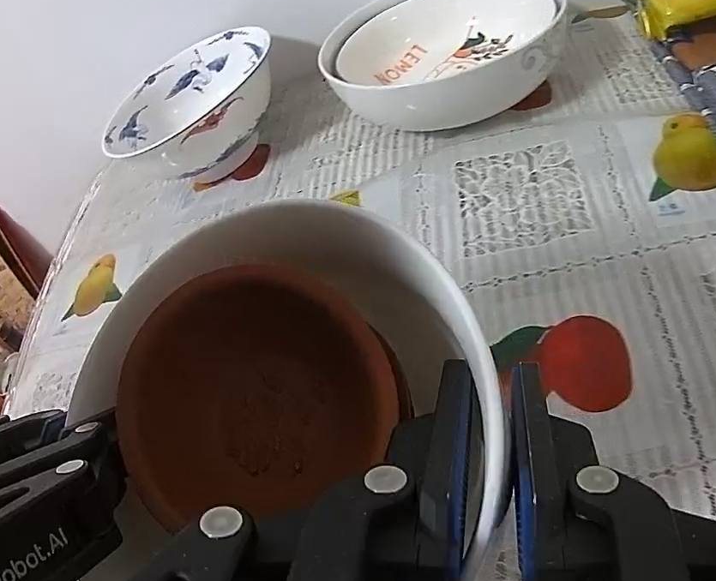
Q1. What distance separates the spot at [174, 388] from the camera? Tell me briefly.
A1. Roughly 13.2 centimetres from the viewpoint.

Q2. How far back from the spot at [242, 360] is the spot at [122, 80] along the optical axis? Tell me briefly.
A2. 40.5 centimetres.

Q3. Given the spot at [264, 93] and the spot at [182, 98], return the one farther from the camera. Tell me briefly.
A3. The spot at [182, 98] is further.

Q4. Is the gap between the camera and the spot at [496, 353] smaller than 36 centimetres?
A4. yes

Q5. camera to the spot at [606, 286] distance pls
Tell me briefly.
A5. About 25.6 centimetres.

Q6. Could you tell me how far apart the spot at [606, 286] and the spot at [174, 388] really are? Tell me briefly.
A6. ~21.9 centimetres

